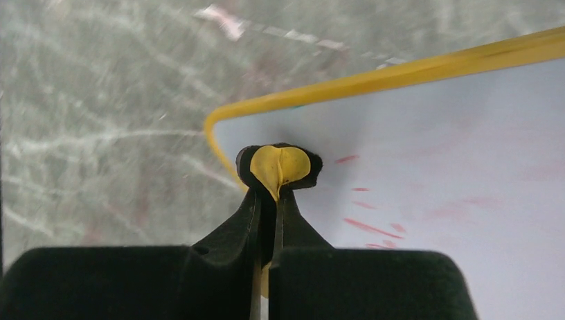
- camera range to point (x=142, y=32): 18.8 cm.
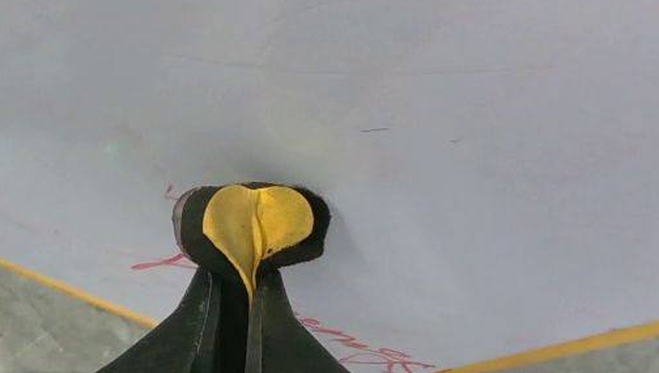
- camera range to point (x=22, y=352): 25.3 cm.
